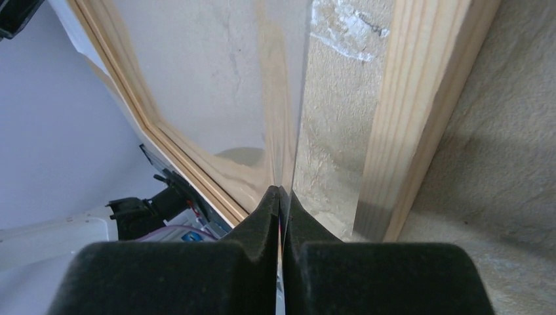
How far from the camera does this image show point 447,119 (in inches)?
3.42

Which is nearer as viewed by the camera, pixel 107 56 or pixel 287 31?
pixel 287 31

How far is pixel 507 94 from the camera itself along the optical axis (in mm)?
73

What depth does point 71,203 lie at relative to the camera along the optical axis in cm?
74.5

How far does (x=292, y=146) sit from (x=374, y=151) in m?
0.08

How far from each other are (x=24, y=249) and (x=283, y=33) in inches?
22.18

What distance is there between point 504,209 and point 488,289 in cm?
4.8

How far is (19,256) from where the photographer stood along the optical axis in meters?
0.45

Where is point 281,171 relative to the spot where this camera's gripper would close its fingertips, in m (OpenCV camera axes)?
(0.000, -0.009, 0.055)

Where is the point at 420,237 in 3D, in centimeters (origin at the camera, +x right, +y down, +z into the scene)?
(6.3, 3.4, 13.0)

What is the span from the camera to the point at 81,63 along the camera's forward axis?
668mm

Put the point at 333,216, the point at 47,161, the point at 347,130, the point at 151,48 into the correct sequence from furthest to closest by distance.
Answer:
the point at 47,161 → the point at 151,48 → the point at 333,216 → the point at 347,130

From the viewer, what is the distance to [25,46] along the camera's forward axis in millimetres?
602

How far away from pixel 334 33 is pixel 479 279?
9.2 cm

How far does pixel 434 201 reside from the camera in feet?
0.37

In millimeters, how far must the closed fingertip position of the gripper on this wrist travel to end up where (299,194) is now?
55

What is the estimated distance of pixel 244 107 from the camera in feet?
0.62

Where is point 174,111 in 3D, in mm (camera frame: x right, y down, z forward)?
(-127, -59, 330)

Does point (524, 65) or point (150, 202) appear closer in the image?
point (524, 65)

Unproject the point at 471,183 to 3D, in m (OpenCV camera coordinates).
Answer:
(0.063, 0.007, 0.095)

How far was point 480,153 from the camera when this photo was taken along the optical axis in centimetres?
8.7

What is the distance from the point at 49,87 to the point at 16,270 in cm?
45.4

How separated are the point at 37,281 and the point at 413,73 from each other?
0.99m

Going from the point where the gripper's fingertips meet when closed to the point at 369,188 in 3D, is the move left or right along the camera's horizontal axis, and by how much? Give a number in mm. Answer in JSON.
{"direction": "right", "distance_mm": 36}

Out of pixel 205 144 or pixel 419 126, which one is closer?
pixel 419 126

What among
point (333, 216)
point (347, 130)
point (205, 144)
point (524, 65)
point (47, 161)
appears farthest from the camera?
point (47, 161)

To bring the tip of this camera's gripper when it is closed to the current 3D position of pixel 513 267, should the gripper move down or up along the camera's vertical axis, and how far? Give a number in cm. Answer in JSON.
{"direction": "down", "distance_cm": 2.3}
